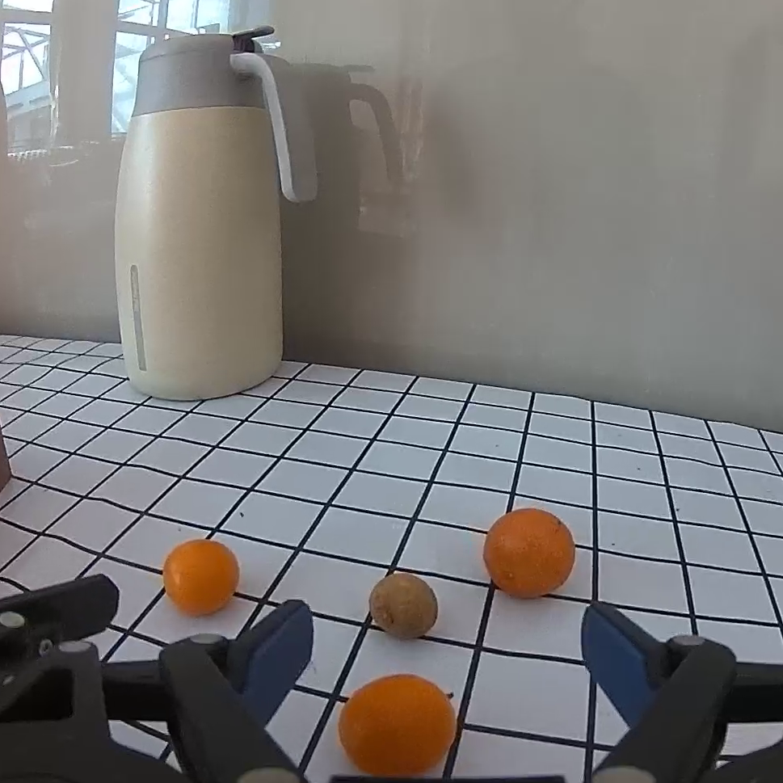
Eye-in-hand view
> Please state which is bigger in real life, the cream thermal jug or the biggest orange near <528, 552>.
The cream thermal jug.
> Thinking about the small brown round fruit near <403, 604>, would the cream thermal jug need to go farther away from the camera or closer to the camera to end up in the same spot?
Closer.
> Would a person carrying the black grid over to the biggest orange near <528, 552> have to move it toward the right or the left side of the photo?
Left.
> Keeping the black grid where it is, which way must the small brown round fruit near <403, 604> be moved to reach it, right or left?
Right.
> So in this shot, is the black grid right or left of the cream thermal jug?
Right.
> I'm curious, is the small brown round fruit near <403, 604> wider than 4.3 centimetres? Reply YES or NO.
NO.
> Would you say the cream thermal jug is farther from the viewer than the biggest orange near <528, 552>, or closer to the viewer?
Farther.
> The black grid won't move. To reach it, does the cream thermal jug go up or down in the image?
Down.
